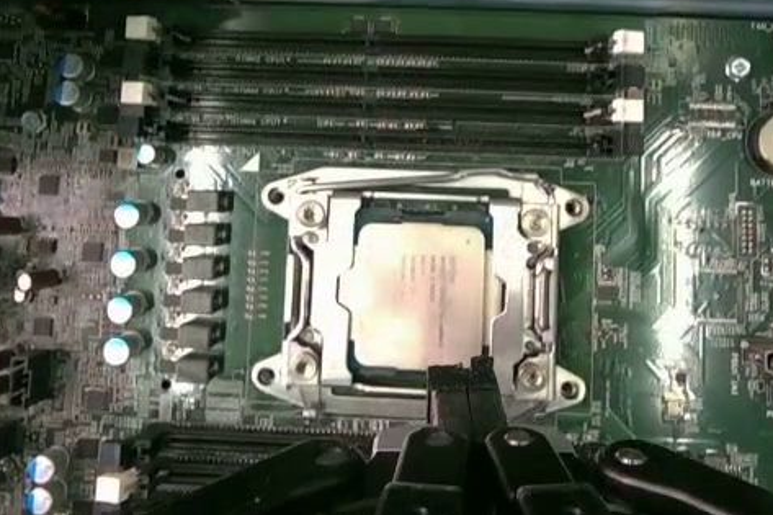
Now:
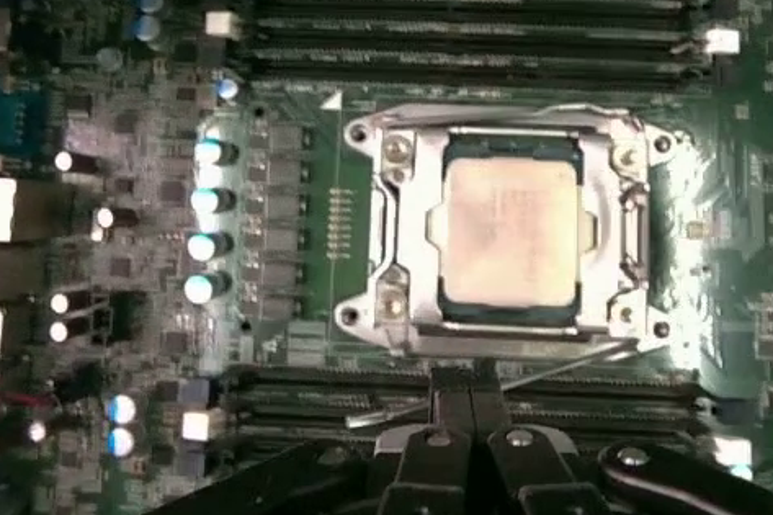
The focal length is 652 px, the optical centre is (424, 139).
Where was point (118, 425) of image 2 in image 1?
[37, 485]
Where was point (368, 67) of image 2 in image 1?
[286, 130]
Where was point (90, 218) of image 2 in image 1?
[14, 278]
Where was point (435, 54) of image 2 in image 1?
[351, 118]
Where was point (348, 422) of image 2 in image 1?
hidden
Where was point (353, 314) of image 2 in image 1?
[269, 374]
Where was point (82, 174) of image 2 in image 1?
[6, 235]
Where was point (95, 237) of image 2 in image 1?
[18, 298]
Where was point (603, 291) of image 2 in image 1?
[510, 355]
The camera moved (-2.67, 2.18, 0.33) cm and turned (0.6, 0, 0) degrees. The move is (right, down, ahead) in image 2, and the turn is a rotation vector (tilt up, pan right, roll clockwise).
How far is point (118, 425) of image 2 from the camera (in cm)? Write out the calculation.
Same point in image 1: (37, 485)
Lens distortion: small
Corrected for the turn = (37, 485) rotated by (-0.6, 0, 0) degrees = (35, 494)
Parallax in x = 35 - 118 = -83 px
Pixels from centre = 35 - 424 = -389 px
Depth = (focal length * move right - pixels from centre * move ahead) / parallax = (652 * (-2.67) - (-389) * 0.33) / (-83) = (-1740.84 - (-128.37)) / (-83) = -1612.47 / (-83) = 19.4 cm
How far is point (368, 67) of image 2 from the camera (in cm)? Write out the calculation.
Same point in image 1: (286, 130)
Lens distortion: small
Corrected for the turn = (286, 130) rotated by (-0.6, 0, 0) degrees = (286, 137)
Parallax in x = 286 - 368 = -82 px
Pixels from centre = 286 - 424 = -138 px
Depth = (focal length * move right - pixels from centre * move ahead) / parallax = (652 * (-2.67) - (-138) * 0.33) / (-82) = (-1740.84 - (-45.54)) / (-82) = -1695.3 / (-82) = 20.7 cm
